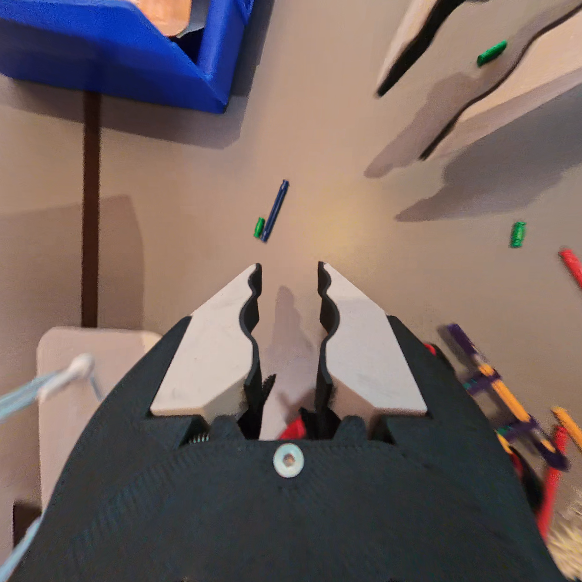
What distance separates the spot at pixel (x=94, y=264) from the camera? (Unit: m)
Around 0.254 m.
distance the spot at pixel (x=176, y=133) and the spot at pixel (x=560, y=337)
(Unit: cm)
I'd say 36.0 cm.
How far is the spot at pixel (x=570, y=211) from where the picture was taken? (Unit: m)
Maybe 0.175 m.
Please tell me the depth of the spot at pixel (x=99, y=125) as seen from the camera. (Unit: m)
Somewhere near 0.247 m.
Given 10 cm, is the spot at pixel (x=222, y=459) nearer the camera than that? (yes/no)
Yes.
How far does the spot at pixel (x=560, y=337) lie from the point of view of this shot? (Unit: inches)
It's roughly 7.0 in from the lens.
